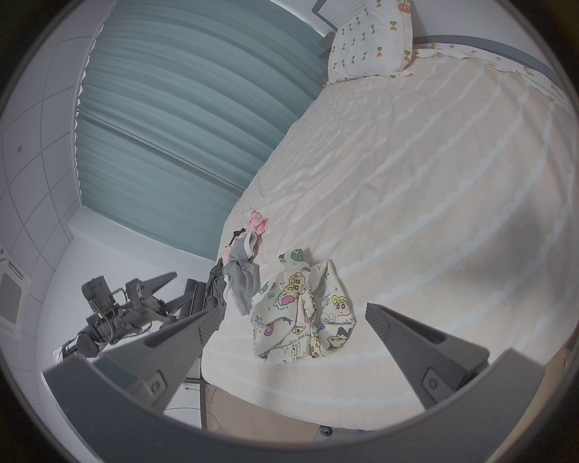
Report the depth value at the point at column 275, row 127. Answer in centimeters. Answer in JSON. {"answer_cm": 127.9}
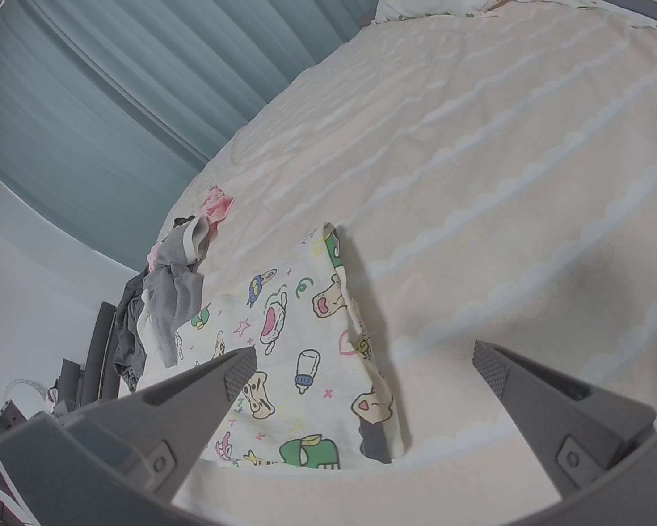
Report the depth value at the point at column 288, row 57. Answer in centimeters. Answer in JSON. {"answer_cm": 102.6}
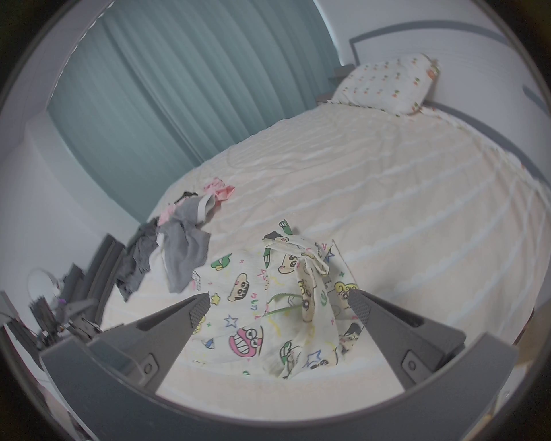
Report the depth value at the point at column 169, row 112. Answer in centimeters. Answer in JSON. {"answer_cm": 102.0}
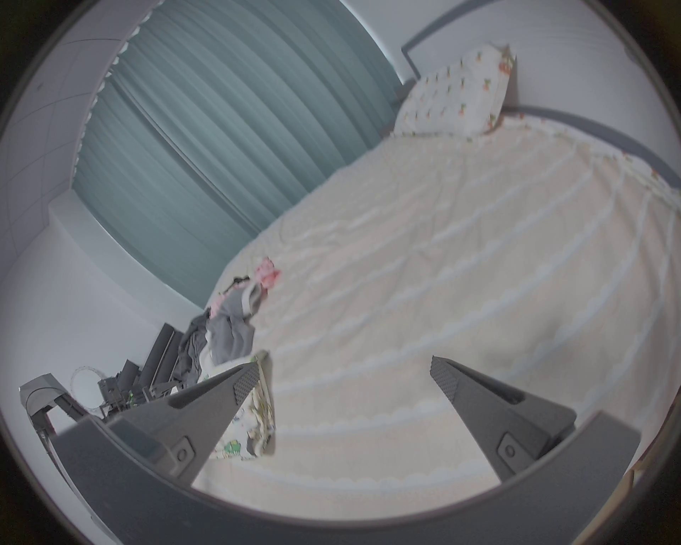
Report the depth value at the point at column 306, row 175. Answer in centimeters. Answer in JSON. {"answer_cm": 134.9}
